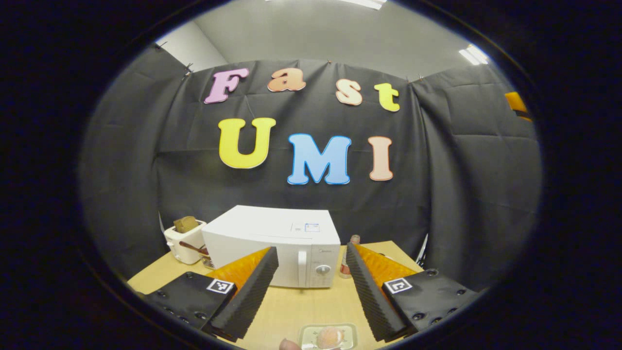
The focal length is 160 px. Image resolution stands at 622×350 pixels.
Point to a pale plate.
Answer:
(348, 332)

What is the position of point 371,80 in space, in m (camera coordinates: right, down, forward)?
(0.441, -0.812, 0.860)

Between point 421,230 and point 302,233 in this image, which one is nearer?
point 302,233

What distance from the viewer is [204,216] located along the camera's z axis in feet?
2.54

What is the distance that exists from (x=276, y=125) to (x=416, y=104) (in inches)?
42.25

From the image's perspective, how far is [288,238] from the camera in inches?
15.85

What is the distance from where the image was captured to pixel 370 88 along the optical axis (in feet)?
2.83

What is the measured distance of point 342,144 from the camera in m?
0.88

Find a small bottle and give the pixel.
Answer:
(346, 260)

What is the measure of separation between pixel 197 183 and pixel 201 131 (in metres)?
0.37

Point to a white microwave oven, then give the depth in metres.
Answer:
(285, 225), 0.491 metres

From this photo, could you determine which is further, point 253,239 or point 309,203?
point 309,203

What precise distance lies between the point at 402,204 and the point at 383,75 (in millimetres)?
1133

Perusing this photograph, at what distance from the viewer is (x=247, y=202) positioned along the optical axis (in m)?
0.84

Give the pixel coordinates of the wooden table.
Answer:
(301, 306)

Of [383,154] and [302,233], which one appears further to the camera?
[383,154]

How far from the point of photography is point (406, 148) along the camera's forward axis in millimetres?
919

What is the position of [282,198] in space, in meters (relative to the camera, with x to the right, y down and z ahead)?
(-0.169, 0.135, 0.879)

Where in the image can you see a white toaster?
(186, 237)

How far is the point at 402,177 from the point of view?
3.078 ft

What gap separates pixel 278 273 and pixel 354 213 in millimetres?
632

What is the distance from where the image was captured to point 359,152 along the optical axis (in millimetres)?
893
